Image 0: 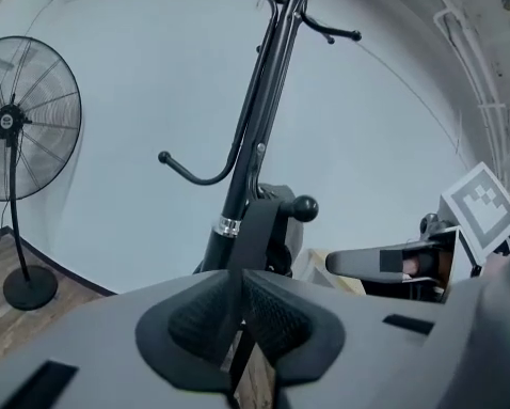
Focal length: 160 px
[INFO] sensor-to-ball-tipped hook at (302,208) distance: 0.137 m
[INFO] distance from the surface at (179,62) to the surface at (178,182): 0.623 m
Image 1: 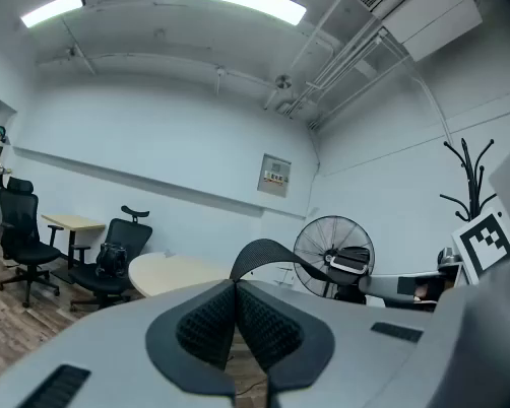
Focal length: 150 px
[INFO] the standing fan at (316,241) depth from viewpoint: 1.463 m
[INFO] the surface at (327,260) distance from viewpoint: 1.415 m
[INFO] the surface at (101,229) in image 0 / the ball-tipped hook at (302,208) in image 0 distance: 1.078 m
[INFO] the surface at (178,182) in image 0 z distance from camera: 0.726 m
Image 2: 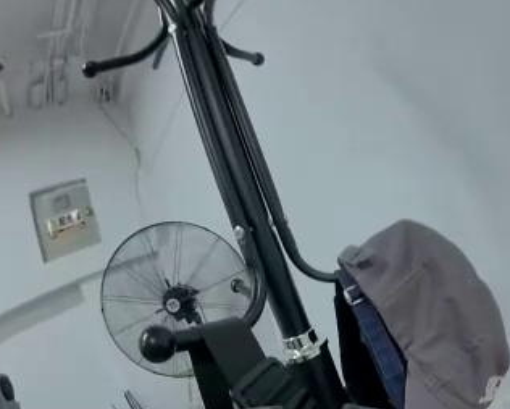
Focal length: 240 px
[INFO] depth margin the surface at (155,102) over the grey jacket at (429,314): 1.677 m
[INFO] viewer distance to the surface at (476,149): 0.461 m
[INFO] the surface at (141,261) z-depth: 1.247 m
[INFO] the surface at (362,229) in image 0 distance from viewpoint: 1.032 m
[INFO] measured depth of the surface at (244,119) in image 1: 2.124 m
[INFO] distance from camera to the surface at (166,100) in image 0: 0.623 m
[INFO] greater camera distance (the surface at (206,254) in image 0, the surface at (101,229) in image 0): the surface at (101,229) in image 0
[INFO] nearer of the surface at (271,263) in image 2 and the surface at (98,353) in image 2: the surface at (271,263) in image 2
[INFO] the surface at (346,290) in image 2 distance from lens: 0.197 m
